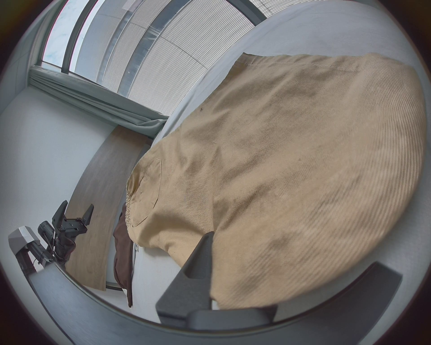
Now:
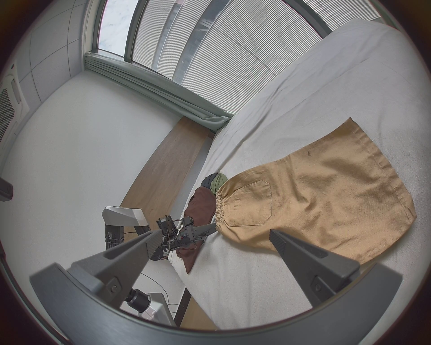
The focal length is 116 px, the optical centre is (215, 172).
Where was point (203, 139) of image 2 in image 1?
[140, 147]
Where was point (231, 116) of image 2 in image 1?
[167, 117]
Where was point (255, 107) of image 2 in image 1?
[184, 101]
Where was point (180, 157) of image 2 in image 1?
[114, 171]
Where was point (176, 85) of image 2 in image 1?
[107, 91]
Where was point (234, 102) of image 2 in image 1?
[169, 103]
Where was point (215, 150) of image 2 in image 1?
hidden
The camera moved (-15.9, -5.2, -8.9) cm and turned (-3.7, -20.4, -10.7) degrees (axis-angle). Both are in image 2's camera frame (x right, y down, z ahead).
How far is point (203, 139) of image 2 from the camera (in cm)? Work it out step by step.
In image 1: (140, 147)
Lens distortion: too large to triangulate
Depth by eye ~ 135.6 cm
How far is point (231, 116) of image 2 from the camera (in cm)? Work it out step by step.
In image 1: (167, 117)
Lens distortion: too large to triangulate
Depth by eye ~ 122.0 cm
